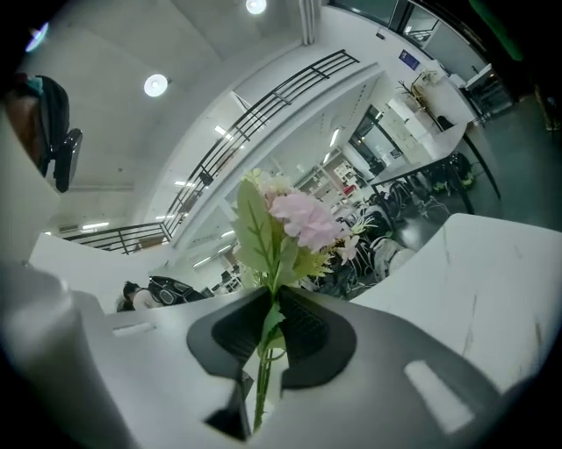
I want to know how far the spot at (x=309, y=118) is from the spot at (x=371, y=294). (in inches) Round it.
Around 122 inches.
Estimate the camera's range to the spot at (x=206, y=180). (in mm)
Around 3232 millimeters.
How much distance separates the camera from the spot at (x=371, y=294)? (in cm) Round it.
Around 28 centimeters.
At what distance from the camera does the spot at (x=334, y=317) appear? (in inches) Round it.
Around 3 inches.
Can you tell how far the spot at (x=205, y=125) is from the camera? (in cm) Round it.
Around 389 centimeters.
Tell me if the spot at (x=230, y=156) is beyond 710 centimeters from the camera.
No.
